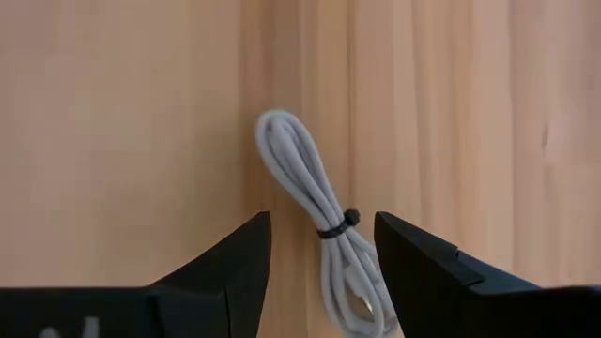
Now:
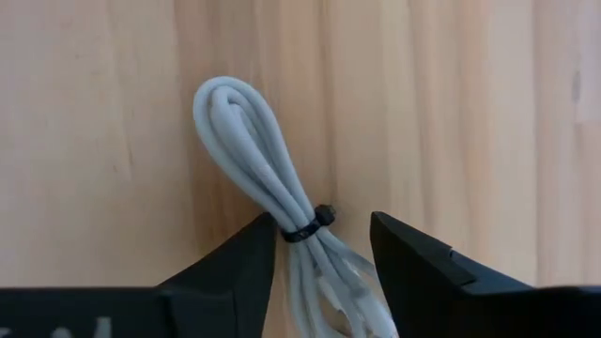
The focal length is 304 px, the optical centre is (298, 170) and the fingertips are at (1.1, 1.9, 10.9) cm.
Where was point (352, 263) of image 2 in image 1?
[370, 257]
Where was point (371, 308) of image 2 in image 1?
[386, 297]
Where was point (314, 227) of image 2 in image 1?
[343, 227]
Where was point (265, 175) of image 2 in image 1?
[310, 185]
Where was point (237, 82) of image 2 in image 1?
[291, 114]
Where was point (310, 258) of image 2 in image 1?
[339, 252]
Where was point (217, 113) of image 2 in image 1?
[274, 136]
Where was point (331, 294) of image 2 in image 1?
[353, 283]
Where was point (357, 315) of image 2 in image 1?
[377, 303]
